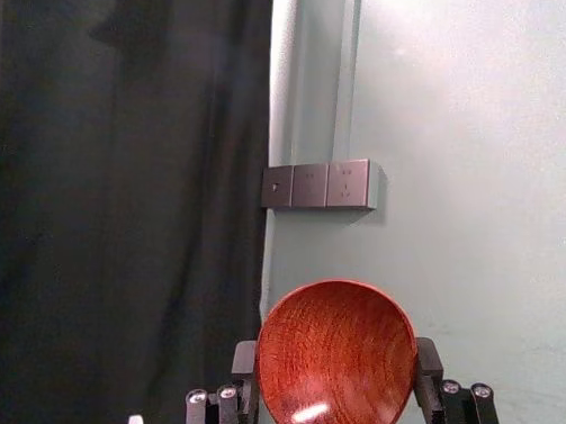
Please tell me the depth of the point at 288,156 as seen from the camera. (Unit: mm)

943 mm

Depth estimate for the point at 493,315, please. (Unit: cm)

64.7 cm

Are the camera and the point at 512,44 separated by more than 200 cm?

nope

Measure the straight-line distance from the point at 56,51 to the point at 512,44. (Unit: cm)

75.0 cm

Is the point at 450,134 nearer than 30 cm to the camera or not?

nope

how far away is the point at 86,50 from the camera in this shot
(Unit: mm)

782 mm

